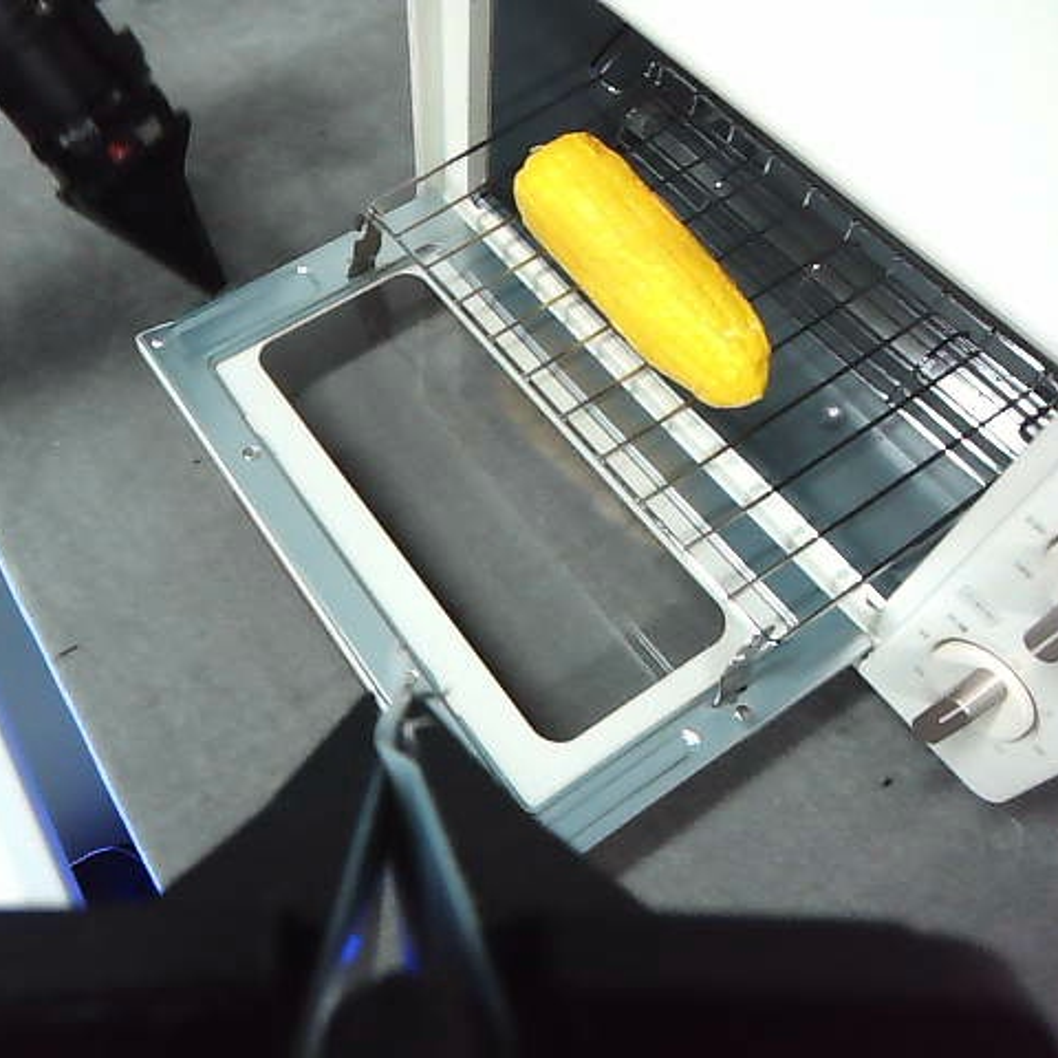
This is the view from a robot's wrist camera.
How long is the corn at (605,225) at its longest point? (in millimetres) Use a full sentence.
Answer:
The estimate for the length of the corn at (605,225) is 131mm.
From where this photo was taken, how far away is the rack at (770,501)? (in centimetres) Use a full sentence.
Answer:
The rack at (770,501) lies at roughly 38.6cm from the camera.
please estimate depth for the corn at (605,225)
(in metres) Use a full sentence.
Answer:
From where the picture was taken, the corn at (605,225) is about 0.377m away.
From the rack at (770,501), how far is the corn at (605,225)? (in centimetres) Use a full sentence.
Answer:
A straight line from the rack at (770,501) to the corn at (605,225) would be 12.4cm long.
